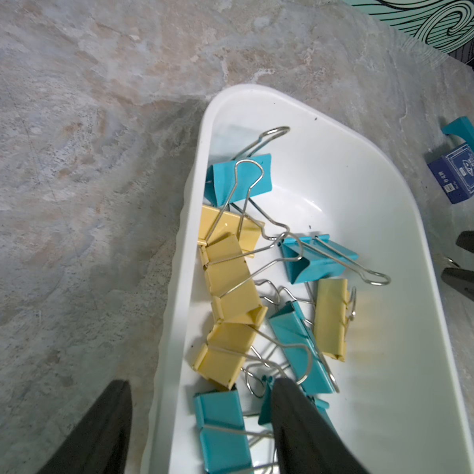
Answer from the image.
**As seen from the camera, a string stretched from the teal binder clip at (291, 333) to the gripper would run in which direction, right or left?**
left

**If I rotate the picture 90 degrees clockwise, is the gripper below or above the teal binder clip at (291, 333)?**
above

